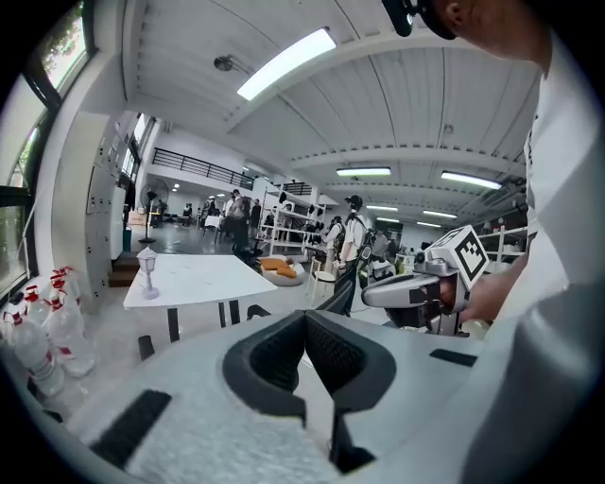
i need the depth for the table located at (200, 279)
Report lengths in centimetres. The depth is 65.1 centimetres.
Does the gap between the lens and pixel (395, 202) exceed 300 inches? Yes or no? No
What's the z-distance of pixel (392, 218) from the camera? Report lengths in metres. 4.669 metres from the camera.
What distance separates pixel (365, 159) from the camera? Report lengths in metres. Roughly 2.585 metres from the viewpoint.
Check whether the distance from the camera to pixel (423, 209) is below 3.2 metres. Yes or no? No
